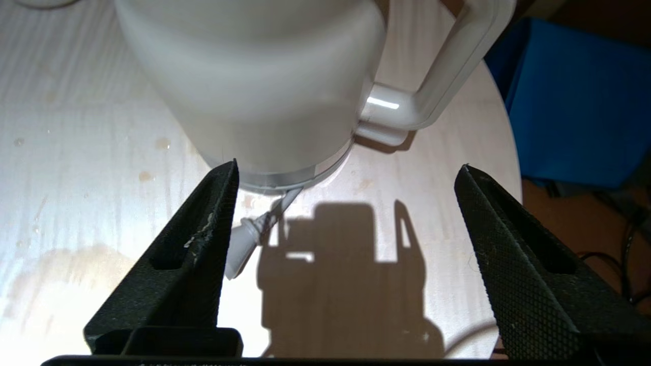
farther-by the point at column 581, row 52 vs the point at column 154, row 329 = 0.460 metres
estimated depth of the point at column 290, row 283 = 0.247 metres
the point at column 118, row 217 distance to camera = 0.255 metres
